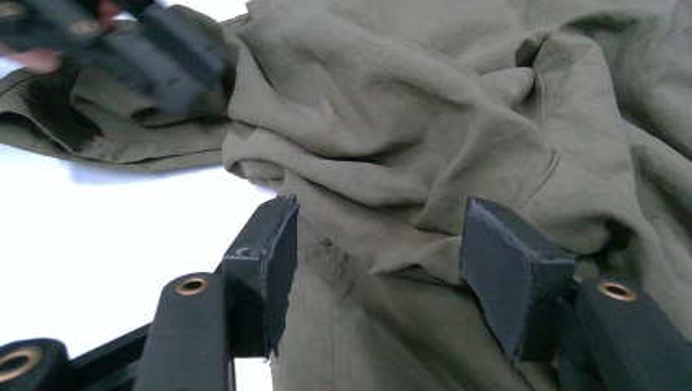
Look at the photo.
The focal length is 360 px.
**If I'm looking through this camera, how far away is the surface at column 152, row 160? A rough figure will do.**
21 centimeters.

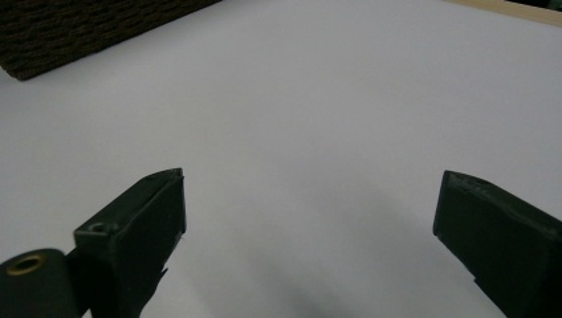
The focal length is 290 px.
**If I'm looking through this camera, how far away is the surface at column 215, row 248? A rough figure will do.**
17 centimeters.

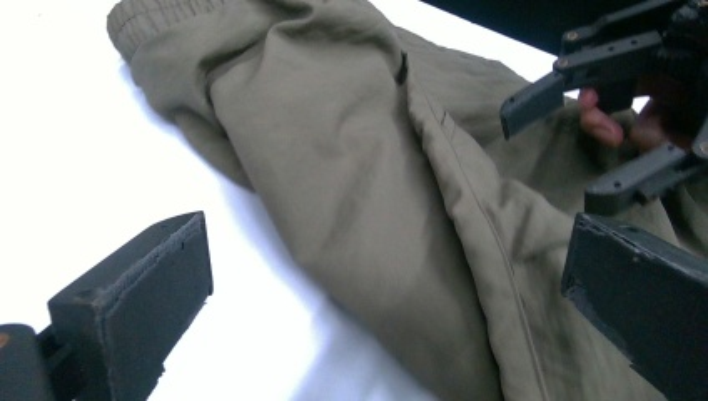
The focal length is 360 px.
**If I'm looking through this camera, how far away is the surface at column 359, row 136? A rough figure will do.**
19 centimeters.

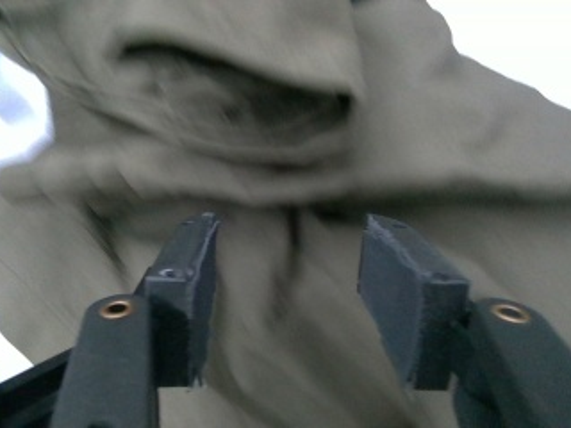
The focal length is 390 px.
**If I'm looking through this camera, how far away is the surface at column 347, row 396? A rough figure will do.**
13 centimeters.

